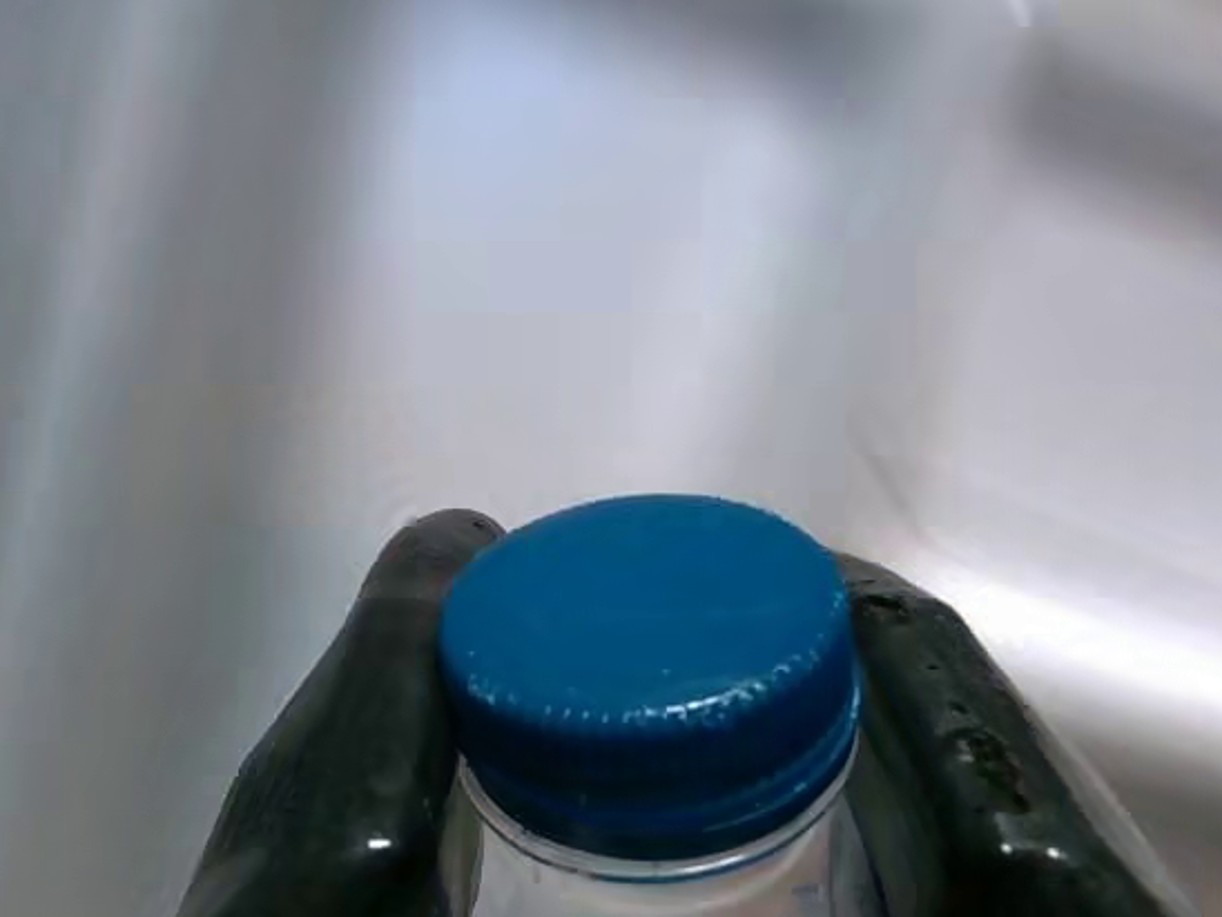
The blue cap — how wide is it in reality in centimeters? Format: JSON
=> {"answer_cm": 2.9}
